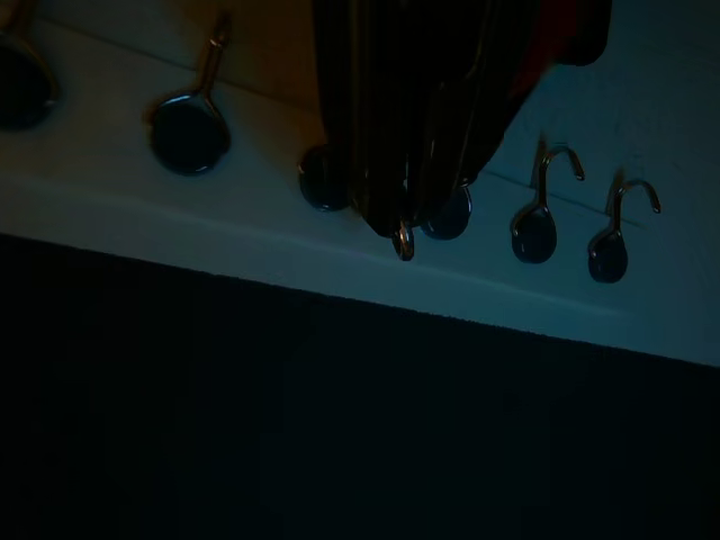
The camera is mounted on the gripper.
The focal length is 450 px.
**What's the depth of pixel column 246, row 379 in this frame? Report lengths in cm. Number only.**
12.6

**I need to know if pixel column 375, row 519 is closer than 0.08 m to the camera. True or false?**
false

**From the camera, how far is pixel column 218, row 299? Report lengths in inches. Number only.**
4.7

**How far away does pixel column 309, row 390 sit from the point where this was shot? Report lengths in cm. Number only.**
13.4

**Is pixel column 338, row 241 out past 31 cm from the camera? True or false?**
false

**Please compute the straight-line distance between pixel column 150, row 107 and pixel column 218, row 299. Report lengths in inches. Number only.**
2.0

